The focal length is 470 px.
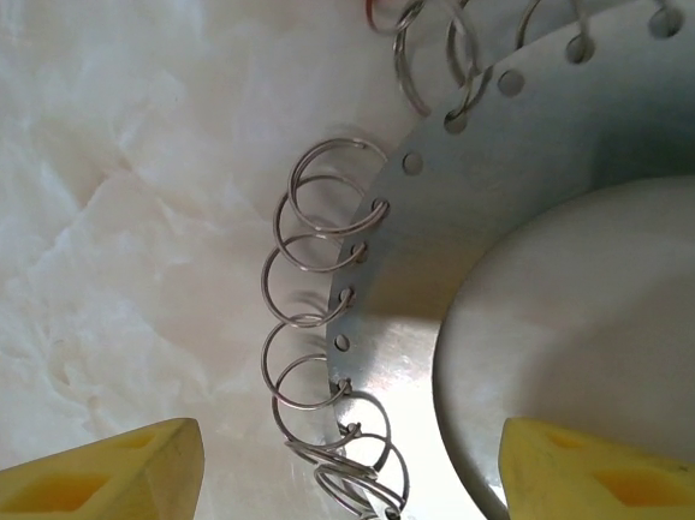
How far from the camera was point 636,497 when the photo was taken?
72mm

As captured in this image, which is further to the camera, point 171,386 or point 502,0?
point 171,386

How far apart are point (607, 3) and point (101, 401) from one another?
195mm

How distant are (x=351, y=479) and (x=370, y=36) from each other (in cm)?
10.8

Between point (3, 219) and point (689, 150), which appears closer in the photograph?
point (689, 150)

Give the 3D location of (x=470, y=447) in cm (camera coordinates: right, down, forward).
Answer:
(2.8, 4.2, 10.6)

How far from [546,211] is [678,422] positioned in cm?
4.5

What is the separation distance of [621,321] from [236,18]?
0.361ft

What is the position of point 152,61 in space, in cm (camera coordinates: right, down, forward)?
(-5.5, -5.6, 13.3)

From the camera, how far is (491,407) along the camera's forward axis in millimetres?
102

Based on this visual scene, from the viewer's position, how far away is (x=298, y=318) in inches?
4.89

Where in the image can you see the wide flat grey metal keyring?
(468, 220)

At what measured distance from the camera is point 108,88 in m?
0.144

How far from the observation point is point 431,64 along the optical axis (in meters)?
0.096

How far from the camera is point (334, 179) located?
0.111 meters

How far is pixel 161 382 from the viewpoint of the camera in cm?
15.7

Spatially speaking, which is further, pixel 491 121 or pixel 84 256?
pixel 84 256

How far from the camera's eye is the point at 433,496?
11.1 centimetres
